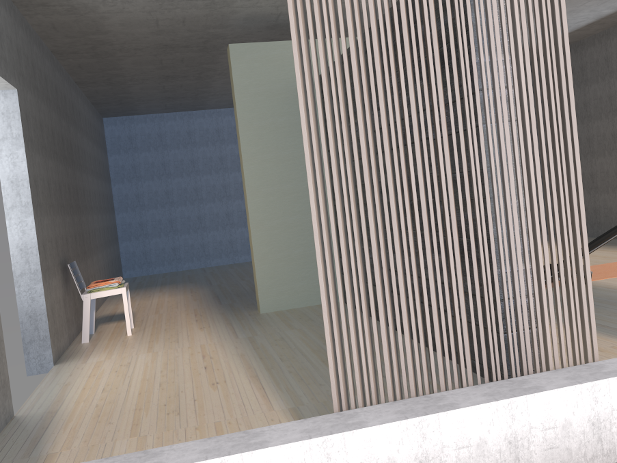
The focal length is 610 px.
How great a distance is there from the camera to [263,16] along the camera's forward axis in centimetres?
566

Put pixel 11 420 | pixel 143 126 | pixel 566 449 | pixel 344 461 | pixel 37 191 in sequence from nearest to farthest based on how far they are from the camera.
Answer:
pixel 344 461 < pixel 566 449 < pixel 11 420 < pixel 37 191 < pixel 143 126

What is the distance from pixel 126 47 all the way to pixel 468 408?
5.39m

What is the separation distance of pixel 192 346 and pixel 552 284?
3.21 m

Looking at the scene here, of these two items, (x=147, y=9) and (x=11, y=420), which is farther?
(x=147, y=9)

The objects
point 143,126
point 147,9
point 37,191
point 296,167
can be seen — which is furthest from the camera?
point 143,126

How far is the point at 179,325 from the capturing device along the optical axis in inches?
220

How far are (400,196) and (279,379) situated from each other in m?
1.73

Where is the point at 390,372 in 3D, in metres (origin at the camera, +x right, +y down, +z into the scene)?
(0.30, 0.52, 2.24)

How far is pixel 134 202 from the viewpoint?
10.5m

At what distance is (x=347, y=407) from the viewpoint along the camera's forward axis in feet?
7.29

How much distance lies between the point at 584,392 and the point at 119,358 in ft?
11.2

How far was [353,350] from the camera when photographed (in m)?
2.20

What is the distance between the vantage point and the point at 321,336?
448 centimetres

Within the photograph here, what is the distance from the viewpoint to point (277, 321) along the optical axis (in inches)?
206

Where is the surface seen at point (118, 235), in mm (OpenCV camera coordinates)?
(-3264, 69, 10447)

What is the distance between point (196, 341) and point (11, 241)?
5.11 ft

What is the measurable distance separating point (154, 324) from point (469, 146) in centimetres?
423

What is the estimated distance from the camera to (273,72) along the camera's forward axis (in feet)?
18.5

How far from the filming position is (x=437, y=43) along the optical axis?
2.24 metres

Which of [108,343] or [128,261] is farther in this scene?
[128,261]

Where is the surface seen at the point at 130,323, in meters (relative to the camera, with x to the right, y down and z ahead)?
(-1.57, 0.81, 5.37)

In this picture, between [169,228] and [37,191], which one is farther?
[169,228]
